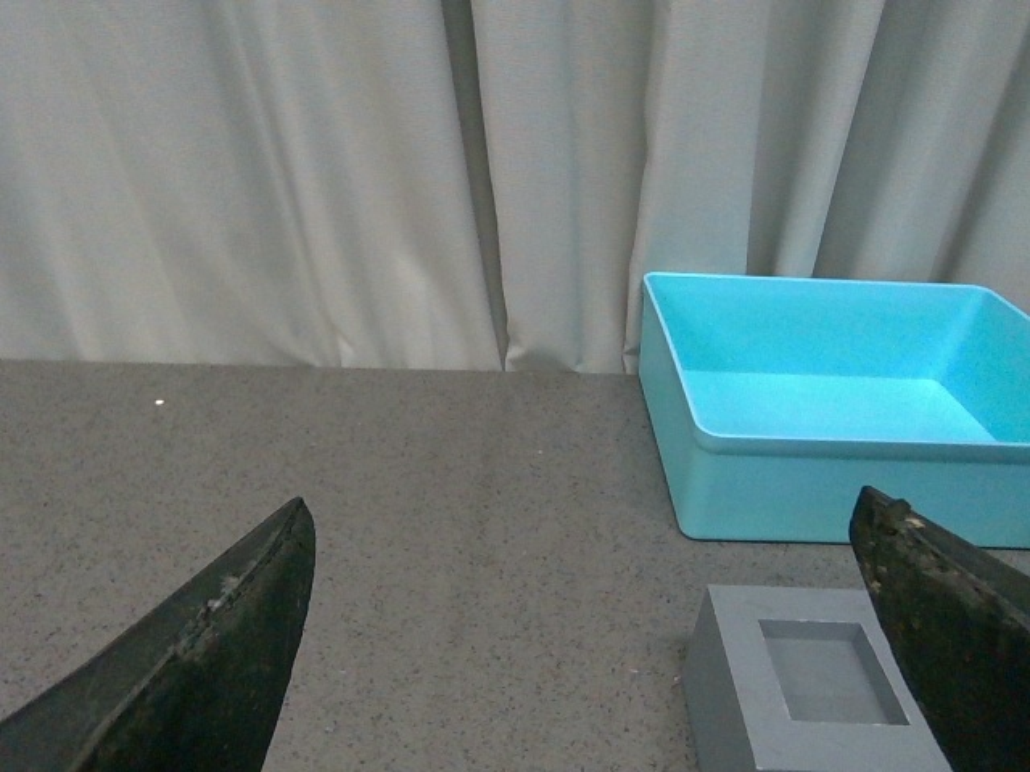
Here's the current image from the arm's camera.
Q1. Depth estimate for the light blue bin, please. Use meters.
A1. 0.600 m

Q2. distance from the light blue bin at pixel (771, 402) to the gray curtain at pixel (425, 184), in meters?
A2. 0.370 m

